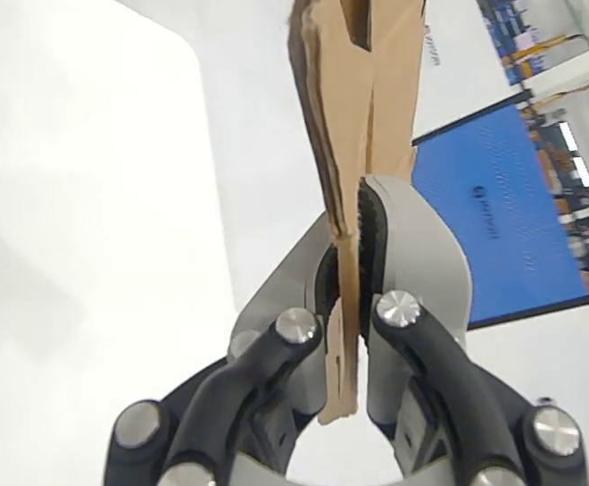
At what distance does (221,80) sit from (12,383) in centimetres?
210.4

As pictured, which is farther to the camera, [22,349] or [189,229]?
[189,229]

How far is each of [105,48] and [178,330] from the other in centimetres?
49.5

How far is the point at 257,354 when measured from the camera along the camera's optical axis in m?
0.085

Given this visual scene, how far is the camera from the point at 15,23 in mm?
615

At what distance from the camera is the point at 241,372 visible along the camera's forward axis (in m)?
0.082

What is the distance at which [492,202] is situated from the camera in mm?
2863

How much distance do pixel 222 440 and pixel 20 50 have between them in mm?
725

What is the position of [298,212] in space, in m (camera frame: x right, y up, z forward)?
(0.070, 0.179, 2.491)

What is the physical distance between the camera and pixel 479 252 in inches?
113.70

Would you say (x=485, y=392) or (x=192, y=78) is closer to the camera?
(x=485, y=392)

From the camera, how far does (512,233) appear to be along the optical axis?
277.3cm

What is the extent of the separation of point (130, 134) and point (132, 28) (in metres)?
0.236

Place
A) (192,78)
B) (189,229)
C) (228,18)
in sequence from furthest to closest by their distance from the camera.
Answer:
1. (228,18)
2. (192,78)
3. (189,229)

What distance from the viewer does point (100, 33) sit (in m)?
0.746

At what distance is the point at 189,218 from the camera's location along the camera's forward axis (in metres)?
0.808

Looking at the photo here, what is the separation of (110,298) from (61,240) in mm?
103

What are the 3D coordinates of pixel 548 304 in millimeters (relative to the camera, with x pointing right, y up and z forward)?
(1643, -391, 2618)

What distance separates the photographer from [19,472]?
485 millimetres

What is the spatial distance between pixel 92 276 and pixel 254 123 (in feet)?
6.348

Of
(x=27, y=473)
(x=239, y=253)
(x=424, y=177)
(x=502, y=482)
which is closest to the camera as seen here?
(x=502, y=482)

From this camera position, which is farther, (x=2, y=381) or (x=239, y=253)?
(x=239, y=253)

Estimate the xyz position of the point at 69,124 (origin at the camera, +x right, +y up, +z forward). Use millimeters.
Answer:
(-324, 174, 650)
